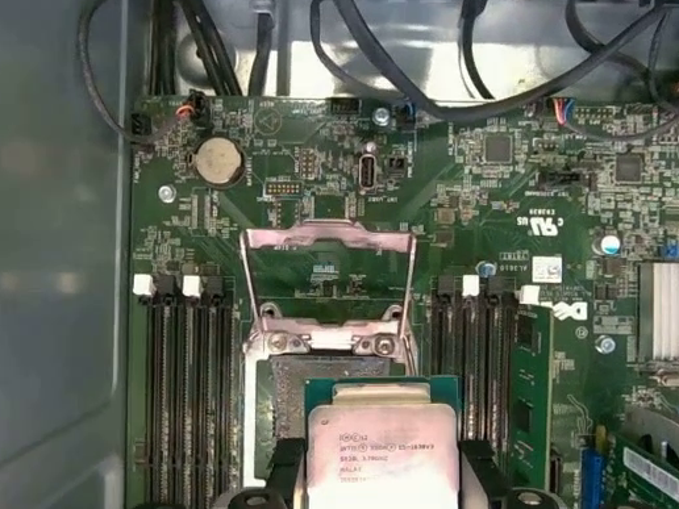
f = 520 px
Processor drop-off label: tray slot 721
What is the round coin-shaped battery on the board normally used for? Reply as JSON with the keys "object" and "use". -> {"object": "coin battery", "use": "keeping the computer's clock and basic settings powered when it is off"}
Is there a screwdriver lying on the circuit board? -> No, there isn't.
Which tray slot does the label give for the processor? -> The label gives tray slot 721 for the processor.
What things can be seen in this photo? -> A green circuit board with a processor held by a gripper, a metal socket frame, memory slots, a coin battery and black cables are in view.
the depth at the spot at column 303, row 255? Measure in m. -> The spot at column 303, row 255 sits about 0.231 m away.
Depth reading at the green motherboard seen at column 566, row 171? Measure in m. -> Approximately 0.221 m.
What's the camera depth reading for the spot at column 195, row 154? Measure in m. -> About 0.230 m.
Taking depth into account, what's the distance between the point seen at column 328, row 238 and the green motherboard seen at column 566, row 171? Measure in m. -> About 0.106 m.
